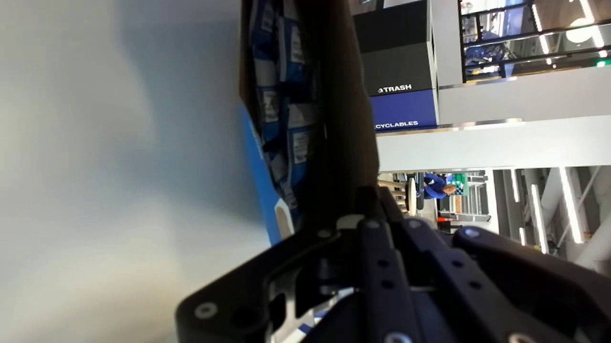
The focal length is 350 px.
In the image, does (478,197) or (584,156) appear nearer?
(584,156)

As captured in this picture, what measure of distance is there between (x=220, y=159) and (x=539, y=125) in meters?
3.011

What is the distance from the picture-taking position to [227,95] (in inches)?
9.68

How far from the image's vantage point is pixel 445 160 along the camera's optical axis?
2.961 meters

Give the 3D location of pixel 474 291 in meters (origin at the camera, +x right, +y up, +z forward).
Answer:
(0.041, -0.029, 0.085)

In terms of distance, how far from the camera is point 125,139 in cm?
16.8

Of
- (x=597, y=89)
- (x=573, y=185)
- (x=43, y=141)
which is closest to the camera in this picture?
(x=43, y=141)

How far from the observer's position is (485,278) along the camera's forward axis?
0.091 m

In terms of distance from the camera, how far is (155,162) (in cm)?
18.5

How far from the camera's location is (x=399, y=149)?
119.94 inches

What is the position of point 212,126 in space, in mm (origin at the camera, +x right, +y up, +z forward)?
(-63, 31, 230)

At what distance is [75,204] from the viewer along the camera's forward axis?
14.5cm

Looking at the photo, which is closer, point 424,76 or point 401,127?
point 424,76

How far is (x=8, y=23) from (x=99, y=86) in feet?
0.122

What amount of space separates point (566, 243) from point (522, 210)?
70.4 centimetres

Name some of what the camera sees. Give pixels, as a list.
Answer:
- box (262,176)

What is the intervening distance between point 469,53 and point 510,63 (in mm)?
363

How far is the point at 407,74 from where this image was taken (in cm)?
186.9
